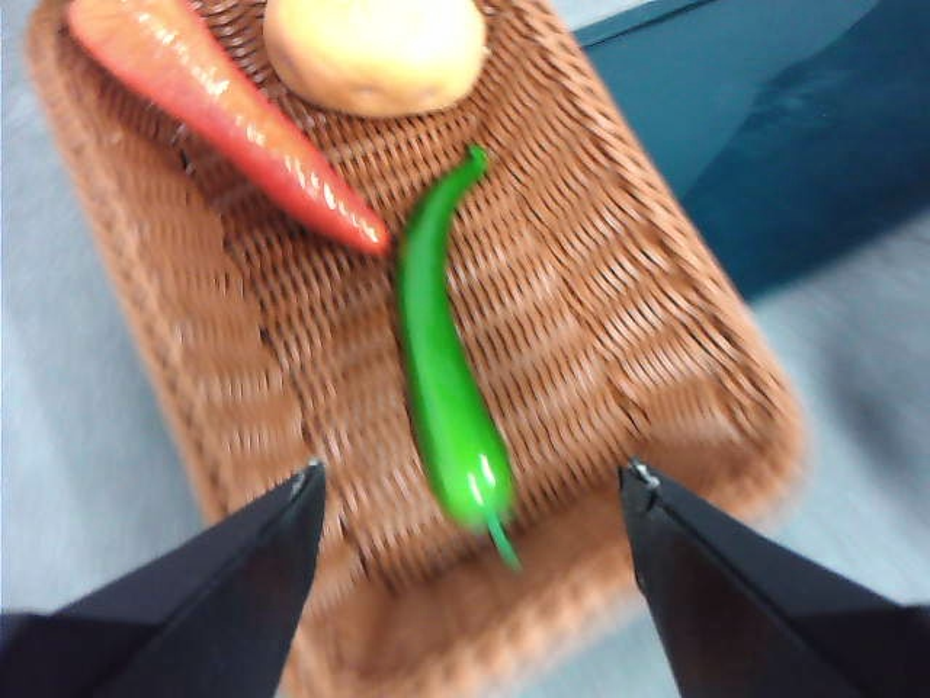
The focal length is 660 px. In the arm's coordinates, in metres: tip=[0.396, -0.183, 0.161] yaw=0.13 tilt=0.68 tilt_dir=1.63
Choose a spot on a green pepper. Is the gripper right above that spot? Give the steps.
Green pepper: pixel (443, 365)
Going straight down, the gripper lands at: (460, 519)
Error right in the image ≈ -0.007 m
Error up in the image ≈ 0.055 m
Image right, in the arm's axes = (cos(yaw), sin(yaw)) = (cos(0.13), sin(0.13)) = (0.992, 0.130)
Image up, in the arm's axes = (-sin(yaw), cos(yaw)) = (-0.130, 0.992)
Move = error right · image right + error up · image up = -0.007 · (0.992, 0.130) + 0.055 · (-0.130, 0.992) = (-0.014, 0.054) m
Goal = tip + move = (0.396, -0.183) + (-0.014, 0.054) = (0.382, -0.129) m
Length of the move = √((-0.014)² + 0.054²) = 0.056 m
Lined up (within 0.02 m)? 0.056 ≥ 0.02, so no
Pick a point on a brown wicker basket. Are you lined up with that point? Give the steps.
Brown wicker basket: pixel (624, 335)
Going straight down, the gripper lands at: (460, 519)
Error right in the image ≈ 0.068 m
Error up in the image ≈ 0.075 m
Image right, in the arm's axes = (cos(yaw), sin(yaw)) = (cos(0.13), sin(0.13)) = (0.992, 0.130)
Image up, in the arm's axes = (-sin(yaw), cos(yaw)) = (-0.130, 0.992)
Move = error right · image right + error up · image up = 0.068 · (0.992, 0.130) + 0.075 · (-0.130, 0.992) = (0.058, 0.083) m
Goal = tip + move = (0.396, -0.183) + (0.058, 0.083) = (0.454, -0.100) m
Length of the move = √(0.058² + 0.083²) = 0.101 m
Lined up (within 0.02 m)? 0.101 ≥ 0.02, so no
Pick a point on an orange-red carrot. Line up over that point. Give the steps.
Orange-red carrot: pixel (218, 109)
Going straight down, the gripper lands at: (460, 519)
Error right in the image ≈ -0.092 m
Error up in the image ≈ 0.149 m
Image right, in the arm's axes = (cos(yaw), sin(yaw)) = (cos(0.13), sin(0.13)) = (0.992, 0.130)
Image up, in the arm's axes = (-sin(yaw), cos(yaw)) = (-0.130, 0.992)
Move = error right · image right + error up · image up = -0.092 · (0.992, 0.130) + 0.149 · (-0.130, 0.992) = (-0.111, 0.136) m
Goal = tip + move = (0.396, -0.183) + (-0.111, 0.136) = (0.285, -0.047) m
Length of the move = √((-0.111)² + 0.136²) = 0.176 m
Lined up to begin with (within 0.02 m)? 0.176 ≥ 0.02, so no
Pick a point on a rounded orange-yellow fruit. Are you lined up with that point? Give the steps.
Rounded orange-yellow fruit: pixel (374, 53)
Going straight down, the gripper lands at: (460, 519)
Error right in the image ≈ -0.034 m
Error up in the image ≈ 0.176 m
Image right, in the arm's axes = (cos(yaw), sin(yaw)) = (cos(0.13), sin(0.13)) = (0.992, 0.130)
Image up, in the arm's axes = (-sin(yaw), cos(yaw)) = (-0.130, 0.992)
Move = error right · image right + error up · image up = -0.034 · (0.992, 0.130) + 0.176 · (-0.130, 0.992) = (-0.057, 0.170) m
Goal = tip + move = (0.396, -0.183) + (-0.057, 0.170) = (0.339, -0.013) m
Length of the move = √((-0.057)² + 0.170²) = 0.179 m
Lined up (within 0.02 m)? 0.179 ≥ 0.02, so no
